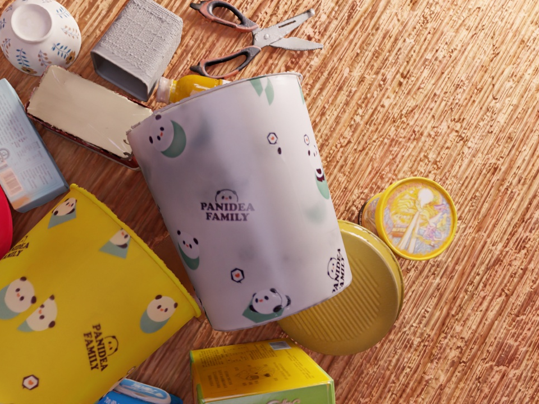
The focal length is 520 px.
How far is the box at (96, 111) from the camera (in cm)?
71.2
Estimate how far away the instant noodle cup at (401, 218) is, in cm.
77.4
